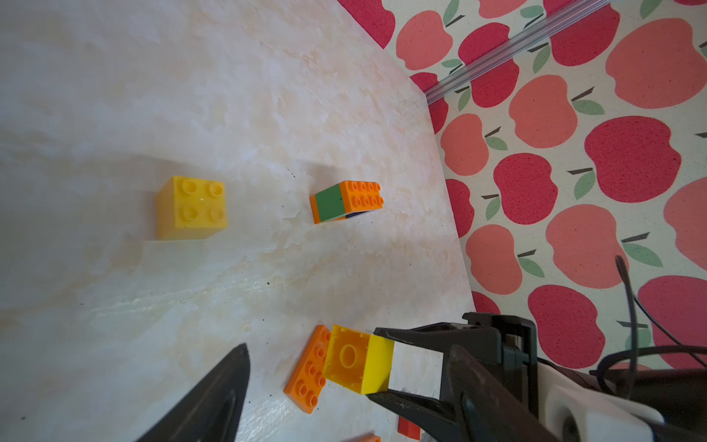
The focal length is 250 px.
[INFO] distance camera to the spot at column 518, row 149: 69.8 centimeters.
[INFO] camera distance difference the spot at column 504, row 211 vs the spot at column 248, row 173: 47.3 centimeters.
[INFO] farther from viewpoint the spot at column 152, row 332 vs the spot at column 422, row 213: The spot at column 422, row 213.
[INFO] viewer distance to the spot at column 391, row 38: 62.8 centimeters.
